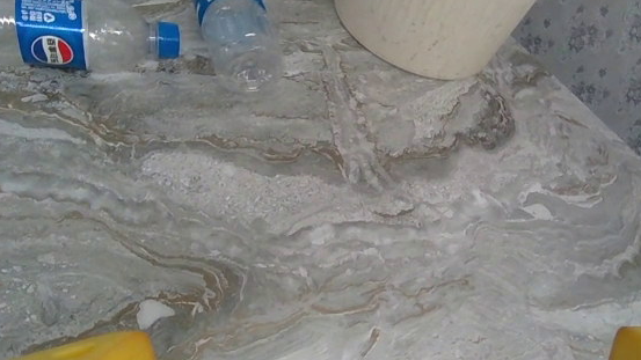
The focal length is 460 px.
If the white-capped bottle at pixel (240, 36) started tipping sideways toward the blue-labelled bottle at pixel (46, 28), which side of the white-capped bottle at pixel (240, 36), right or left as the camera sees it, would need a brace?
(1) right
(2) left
(2)
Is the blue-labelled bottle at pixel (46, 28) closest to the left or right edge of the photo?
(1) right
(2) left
(2)
